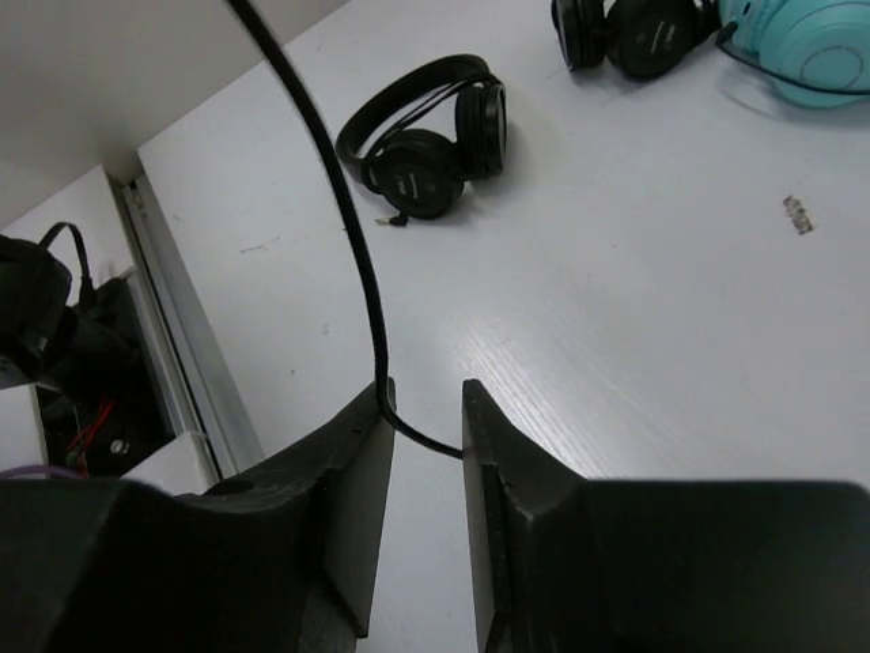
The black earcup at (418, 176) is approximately 6.7 cm in width.
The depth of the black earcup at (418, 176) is 39.6 cm.
